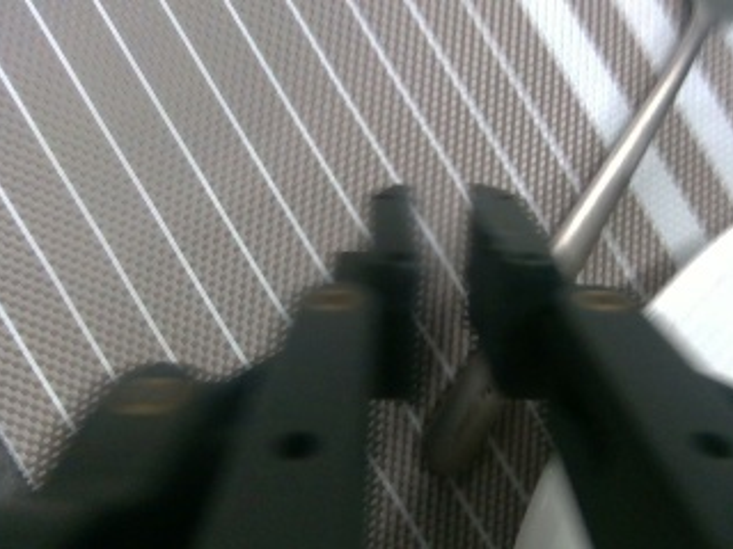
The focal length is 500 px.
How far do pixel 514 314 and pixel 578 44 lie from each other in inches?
3.24

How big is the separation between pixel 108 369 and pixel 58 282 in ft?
0.070

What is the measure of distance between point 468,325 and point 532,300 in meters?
0.038

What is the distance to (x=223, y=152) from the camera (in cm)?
11.4

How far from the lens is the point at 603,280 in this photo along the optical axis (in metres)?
0.116

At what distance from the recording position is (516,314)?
0.077m

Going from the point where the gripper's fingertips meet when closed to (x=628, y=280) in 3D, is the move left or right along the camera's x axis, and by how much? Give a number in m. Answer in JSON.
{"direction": "right", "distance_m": 0.050}

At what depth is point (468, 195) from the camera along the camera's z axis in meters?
0.116

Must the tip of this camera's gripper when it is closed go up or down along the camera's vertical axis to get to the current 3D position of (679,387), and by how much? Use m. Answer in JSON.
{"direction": "down", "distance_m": 0.017}

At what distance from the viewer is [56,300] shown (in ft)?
0.359

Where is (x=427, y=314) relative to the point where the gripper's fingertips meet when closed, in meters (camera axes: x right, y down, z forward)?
(0.001, 0.014, 0.006)

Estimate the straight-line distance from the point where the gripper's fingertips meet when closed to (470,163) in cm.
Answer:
2.6

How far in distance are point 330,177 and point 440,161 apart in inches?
1.02

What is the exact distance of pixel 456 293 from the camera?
0.114 metres

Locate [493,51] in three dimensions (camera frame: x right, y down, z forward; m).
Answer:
(0.031, -0.054, 0.119)

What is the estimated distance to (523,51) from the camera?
11.9cm

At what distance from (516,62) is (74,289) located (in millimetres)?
113

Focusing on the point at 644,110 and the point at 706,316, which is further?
the point at 644,110

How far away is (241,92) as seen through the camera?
0.115m

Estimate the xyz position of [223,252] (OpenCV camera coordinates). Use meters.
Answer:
(-0.031, -0.005, 0.112)

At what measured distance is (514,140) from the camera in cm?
11.7

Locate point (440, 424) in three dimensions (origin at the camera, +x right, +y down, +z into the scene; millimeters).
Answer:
(17, 33, 109)

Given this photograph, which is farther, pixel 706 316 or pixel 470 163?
pixel 470 163

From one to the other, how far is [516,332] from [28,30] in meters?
0.121

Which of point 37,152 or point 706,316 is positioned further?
point 37,152
